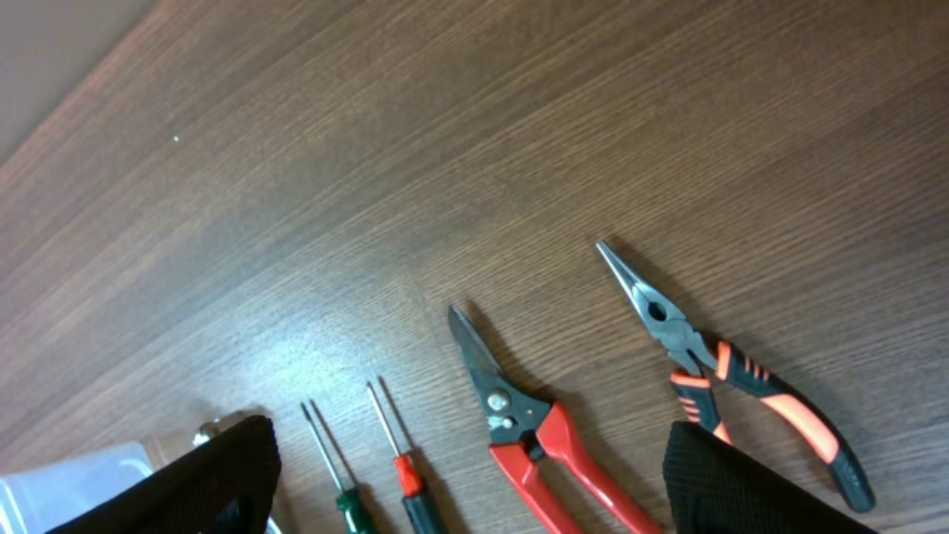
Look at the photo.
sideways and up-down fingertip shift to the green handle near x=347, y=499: left: 8.0 centimetres, down: 19.4 centimetres
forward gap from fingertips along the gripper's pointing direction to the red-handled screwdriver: 12.9 centimetres
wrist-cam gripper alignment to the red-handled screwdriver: left: 3.2 centimetres, down: 17.5 centimetres
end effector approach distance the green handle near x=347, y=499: 14.6 centimetres
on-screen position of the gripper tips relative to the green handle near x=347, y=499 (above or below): above
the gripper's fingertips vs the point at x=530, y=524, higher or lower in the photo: higher
